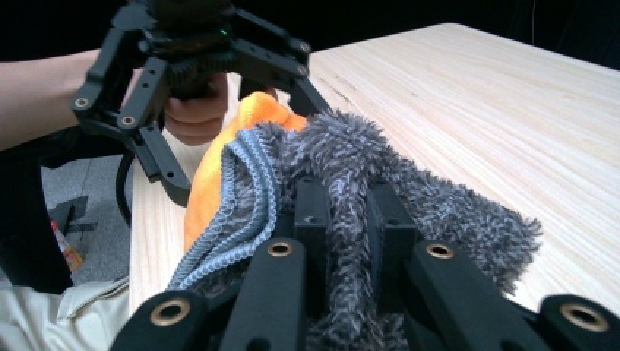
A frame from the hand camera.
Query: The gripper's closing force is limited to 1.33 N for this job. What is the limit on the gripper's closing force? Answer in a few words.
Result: 1.33 N
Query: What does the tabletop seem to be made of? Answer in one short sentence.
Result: It seems to be made of light-coloured wood or a wood-look material.
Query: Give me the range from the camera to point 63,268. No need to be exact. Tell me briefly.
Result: Approximately 0.45 meters.
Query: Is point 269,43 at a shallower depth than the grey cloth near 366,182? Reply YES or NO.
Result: NO
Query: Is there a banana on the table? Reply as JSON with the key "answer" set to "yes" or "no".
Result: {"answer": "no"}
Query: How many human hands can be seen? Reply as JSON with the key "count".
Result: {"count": 1}
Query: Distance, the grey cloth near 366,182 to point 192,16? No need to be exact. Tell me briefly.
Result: 0.17 meters
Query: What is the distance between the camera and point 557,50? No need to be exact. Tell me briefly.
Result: Its depth is about 1.34 meters.
